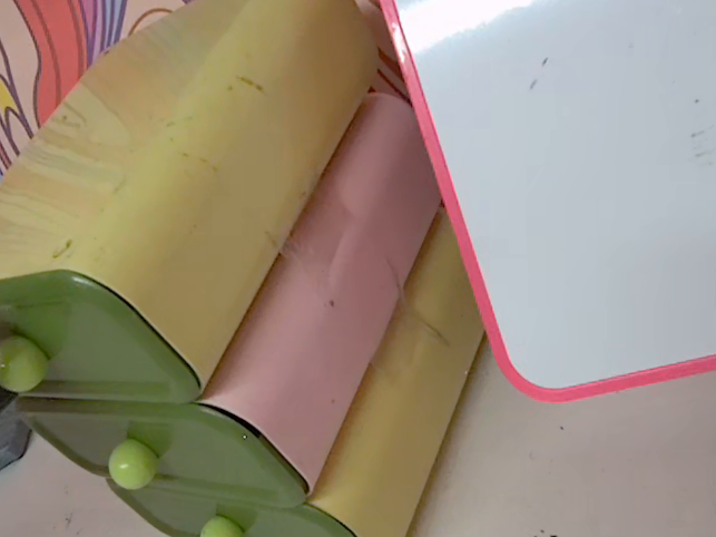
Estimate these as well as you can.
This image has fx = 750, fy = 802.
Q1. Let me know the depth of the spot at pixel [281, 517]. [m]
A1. 0.360 m

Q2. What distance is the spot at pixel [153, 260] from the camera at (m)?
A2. 0.271 m

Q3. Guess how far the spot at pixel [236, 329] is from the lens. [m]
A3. 0.305 m

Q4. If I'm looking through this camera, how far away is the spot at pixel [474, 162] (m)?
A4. 0.335 m

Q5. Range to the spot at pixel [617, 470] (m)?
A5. 0.362 m

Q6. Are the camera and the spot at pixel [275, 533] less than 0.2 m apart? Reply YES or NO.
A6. NO

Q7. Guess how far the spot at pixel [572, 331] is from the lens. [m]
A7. 0.334 m

